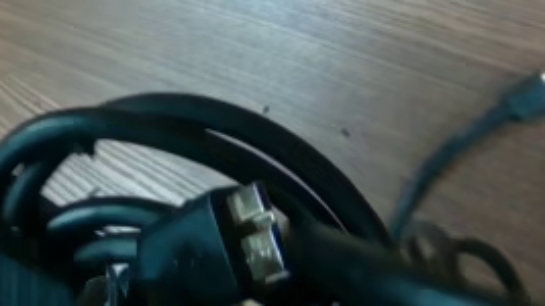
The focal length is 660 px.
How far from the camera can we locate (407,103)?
0.345 m

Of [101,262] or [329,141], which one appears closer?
[101,262]

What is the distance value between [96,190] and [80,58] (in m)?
0.090

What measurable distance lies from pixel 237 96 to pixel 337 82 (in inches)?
2.30

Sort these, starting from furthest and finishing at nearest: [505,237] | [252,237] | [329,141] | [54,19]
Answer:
1. [54,19]
2. [329,141]
3. [505,237]
4. [252,237]

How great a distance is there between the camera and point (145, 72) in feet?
1.339

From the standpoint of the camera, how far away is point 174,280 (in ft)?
0.316

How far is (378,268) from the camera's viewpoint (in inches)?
3.39

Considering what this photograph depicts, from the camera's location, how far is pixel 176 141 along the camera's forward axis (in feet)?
0.371

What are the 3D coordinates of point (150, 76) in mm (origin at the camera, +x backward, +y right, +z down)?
(-407, -76, -47)

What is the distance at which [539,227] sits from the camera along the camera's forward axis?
1.072 ft

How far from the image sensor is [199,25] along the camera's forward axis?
1.277 feet

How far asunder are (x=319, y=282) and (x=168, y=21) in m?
0.329

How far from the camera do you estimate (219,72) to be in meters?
0.386

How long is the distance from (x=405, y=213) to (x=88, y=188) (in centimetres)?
20.2

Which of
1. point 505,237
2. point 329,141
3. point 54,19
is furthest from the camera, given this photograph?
point 54,19

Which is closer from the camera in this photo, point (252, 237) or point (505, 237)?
point (252, 237)

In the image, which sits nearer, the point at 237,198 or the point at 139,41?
the point at 237,198

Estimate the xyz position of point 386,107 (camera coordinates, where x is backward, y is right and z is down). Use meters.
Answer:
(-0.349, 0.055, -0.024)

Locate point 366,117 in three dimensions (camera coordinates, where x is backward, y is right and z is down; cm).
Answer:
(-35.3, 4.5, -1.9)

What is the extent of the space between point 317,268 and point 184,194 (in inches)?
12.49

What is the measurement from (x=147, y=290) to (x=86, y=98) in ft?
1.188

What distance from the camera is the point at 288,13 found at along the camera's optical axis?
36.6cm
